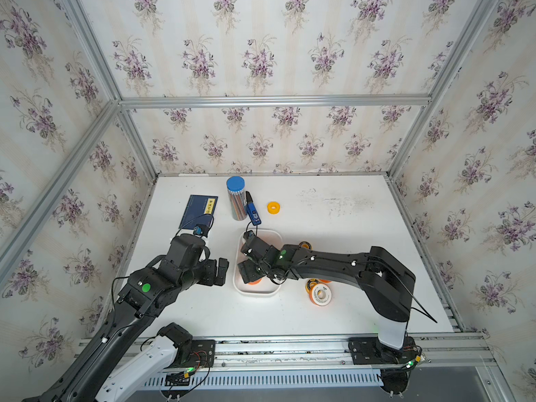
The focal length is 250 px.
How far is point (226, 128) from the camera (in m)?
1.08
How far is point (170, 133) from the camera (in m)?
1.09
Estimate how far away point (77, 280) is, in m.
0.77
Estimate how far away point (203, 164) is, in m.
1.23
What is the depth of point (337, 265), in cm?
52.8
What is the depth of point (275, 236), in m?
0.95
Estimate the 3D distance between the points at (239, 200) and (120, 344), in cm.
60.9
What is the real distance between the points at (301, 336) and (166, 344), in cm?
39.8
